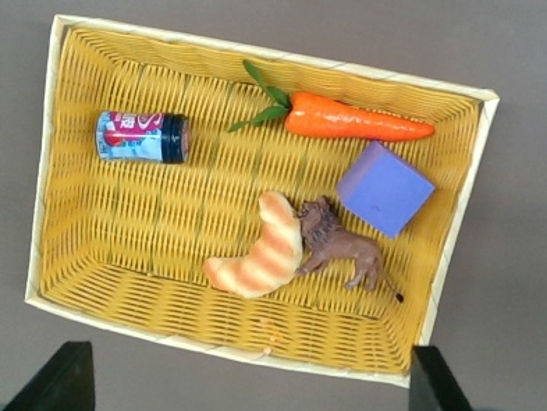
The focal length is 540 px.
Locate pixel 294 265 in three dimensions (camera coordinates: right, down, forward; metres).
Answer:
(0.021, 0.058, 0.534)

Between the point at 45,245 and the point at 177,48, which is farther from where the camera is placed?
the point at 45,245

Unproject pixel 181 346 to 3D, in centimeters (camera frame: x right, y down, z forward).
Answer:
(-8.7, 13.3, 53.0)

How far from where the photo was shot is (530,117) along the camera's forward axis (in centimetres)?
51.0

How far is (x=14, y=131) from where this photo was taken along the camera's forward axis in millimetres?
553

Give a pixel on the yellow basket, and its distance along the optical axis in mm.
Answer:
(54, 174), 509 mm

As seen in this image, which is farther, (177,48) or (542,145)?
(542,145)

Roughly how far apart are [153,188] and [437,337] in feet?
1.11

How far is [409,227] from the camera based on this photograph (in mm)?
544

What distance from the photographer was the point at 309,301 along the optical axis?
575 millimetres

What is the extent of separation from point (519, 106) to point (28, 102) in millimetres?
488

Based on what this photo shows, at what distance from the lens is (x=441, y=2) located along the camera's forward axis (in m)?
0.49

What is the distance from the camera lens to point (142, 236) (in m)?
0.57

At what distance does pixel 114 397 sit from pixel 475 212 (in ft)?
1.46

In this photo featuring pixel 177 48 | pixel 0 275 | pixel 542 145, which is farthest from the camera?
pixel 0 275

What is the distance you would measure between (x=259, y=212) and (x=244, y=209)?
0.052 feet

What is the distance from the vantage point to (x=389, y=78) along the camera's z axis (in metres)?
0.45

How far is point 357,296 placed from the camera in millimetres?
569
